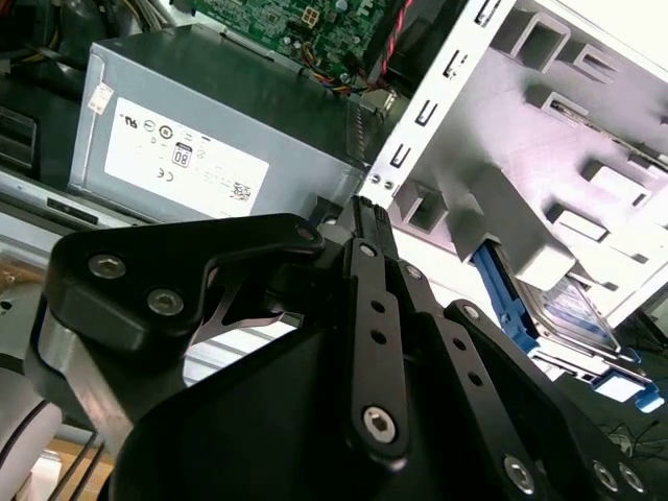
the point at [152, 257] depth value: 8.2 centimeters
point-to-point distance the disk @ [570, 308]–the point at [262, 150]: 26.4 centimeters
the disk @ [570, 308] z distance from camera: 31.8 centimeters
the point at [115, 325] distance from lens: 6.9 centimeters
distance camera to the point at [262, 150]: 20.6 centimeters
